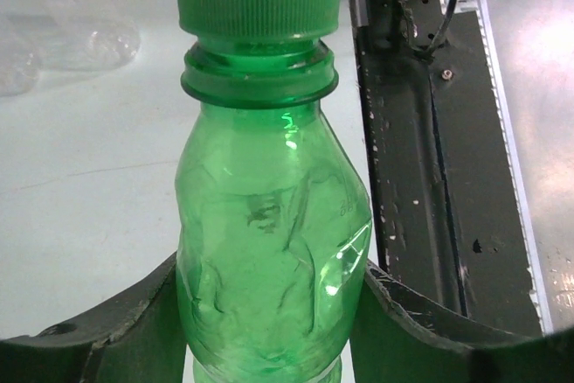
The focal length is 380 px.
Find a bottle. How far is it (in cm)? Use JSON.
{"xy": [274, 212], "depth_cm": 7.8}
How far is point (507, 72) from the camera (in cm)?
35.7
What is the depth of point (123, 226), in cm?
34.2
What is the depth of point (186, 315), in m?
0.099
